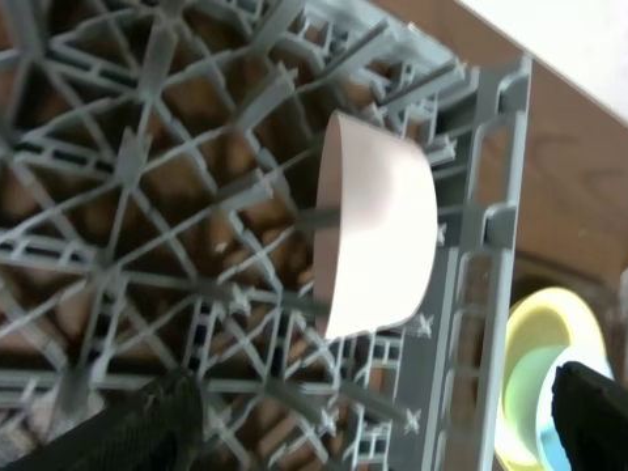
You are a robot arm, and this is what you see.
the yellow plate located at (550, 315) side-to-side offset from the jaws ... 0.184 m to the right
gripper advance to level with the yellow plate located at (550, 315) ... 0.287 m
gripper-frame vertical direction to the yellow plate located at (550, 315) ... down
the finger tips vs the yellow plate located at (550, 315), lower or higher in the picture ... lower
